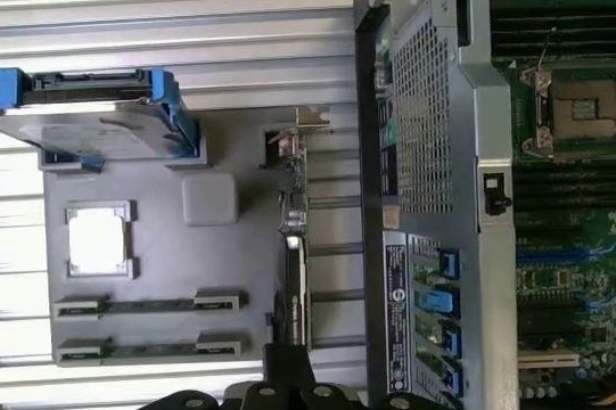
(1) Drawing a vertical divider line midway between the square silver chip seen at (x=98, y=239) and the metal bracket, which side of it is the metal bracket on, right or left?
Solution: right
(2) In which direction, leftward or rightward from the camera, would a sideways sweep of the square silver chip seen at (x=98, y=239) bring it into contact with the metal bracket?
Solution: rightward
(3) Were the photo printed and hung upside down on a wall, which of the square silver chip seen at (x=98, y=239) or the metal bracket would be seen nearer the ceiling?
Solution: the square silver chip
